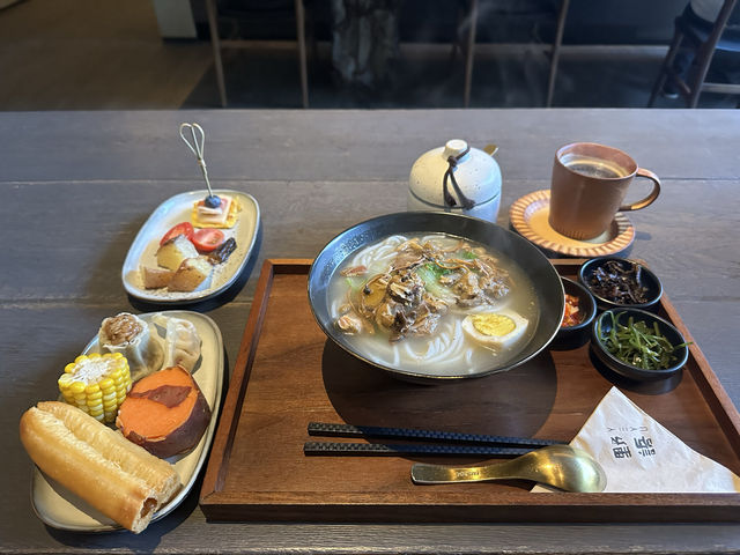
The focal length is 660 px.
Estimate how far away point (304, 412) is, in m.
0.540
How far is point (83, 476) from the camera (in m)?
0.464
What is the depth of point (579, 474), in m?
0.481
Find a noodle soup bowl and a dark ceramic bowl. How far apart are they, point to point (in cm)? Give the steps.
Noodle soup bowl: pixel (449, 339), depth: about 57.4 cm
Dark ceramic bowl: pixel (454, 228), depth: about 62.4 cm
Difference in the image plane: about 10.1 cm
Depth difference = 62.4 - 57.4 = 5.0 cm
Total distance = sqrt(difference in the image plane^2 + depth difference^2) = sqrt(10.1^2 + 5.0^2) = 11.3 cm
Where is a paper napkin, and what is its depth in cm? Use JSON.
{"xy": [645, 452], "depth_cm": 50.4}
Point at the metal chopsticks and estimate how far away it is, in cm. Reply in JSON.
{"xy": [414, 434], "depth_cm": 51.5}
